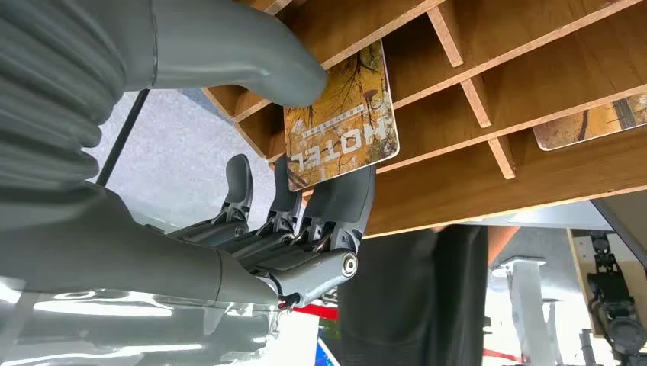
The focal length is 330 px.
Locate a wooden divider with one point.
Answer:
(465,76)

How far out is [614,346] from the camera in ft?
4.843
